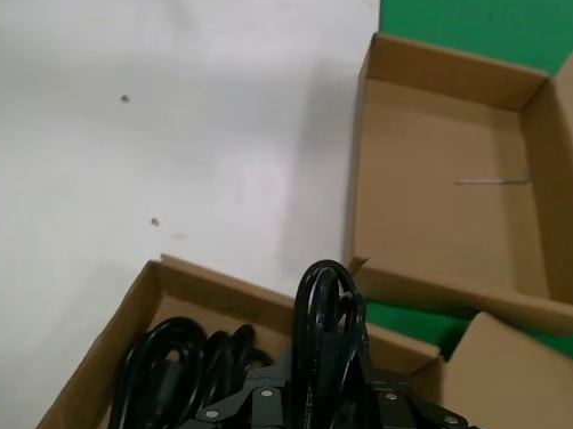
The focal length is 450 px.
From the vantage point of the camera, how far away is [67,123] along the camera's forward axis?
37.5 cm

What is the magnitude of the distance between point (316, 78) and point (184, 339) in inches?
11.14

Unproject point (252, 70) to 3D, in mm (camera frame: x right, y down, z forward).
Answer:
(-33, -142, 435)

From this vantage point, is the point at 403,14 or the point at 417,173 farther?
the point at 403,14

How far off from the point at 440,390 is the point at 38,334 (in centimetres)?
24.8

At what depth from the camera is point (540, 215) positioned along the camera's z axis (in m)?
0.39

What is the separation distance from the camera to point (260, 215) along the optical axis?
354 millimetres

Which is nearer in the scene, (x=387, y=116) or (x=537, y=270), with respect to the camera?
(x=537, y=270)

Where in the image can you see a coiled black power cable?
(324, 315)

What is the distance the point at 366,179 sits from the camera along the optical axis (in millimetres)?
384

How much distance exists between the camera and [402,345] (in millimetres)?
269

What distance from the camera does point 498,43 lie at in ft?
1.69

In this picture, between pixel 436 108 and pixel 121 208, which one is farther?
pixel 436 108

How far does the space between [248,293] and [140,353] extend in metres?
0.07

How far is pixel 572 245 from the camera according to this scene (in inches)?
13.61

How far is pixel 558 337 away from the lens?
32.7cm

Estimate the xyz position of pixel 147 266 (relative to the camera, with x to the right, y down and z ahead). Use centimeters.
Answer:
(-8.4, 3.1, 27.5)

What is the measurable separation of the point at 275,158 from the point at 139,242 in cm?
13.1
